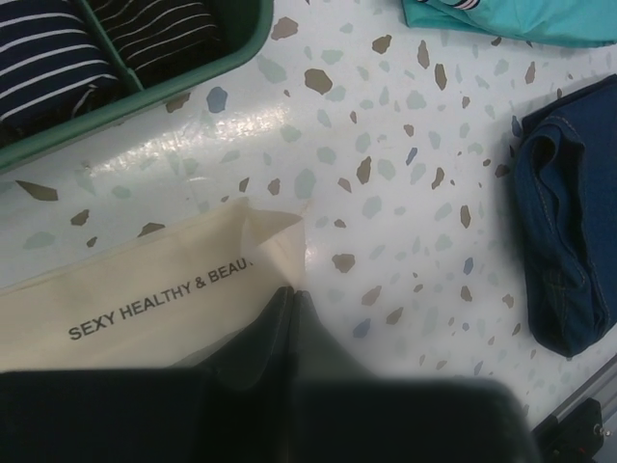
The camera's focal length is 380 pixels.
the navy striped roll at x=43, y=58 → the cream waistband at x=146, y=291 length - 125 mm
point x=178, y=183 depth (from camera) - 219 mm
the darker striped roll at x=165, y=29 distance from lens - 159 mm
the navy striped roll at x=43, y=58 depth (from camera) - 135 mm
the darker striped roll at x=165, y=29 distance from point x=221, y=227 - 111 mm
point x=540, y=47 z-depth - 354 mm
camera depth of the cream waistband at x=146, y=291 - 214 mm
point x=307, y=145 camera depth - 254 mm
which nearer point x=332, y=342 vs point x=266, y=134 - Point x=332, y=342
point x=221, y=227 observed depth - 232 mm
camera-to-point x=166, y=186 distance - 216 mm
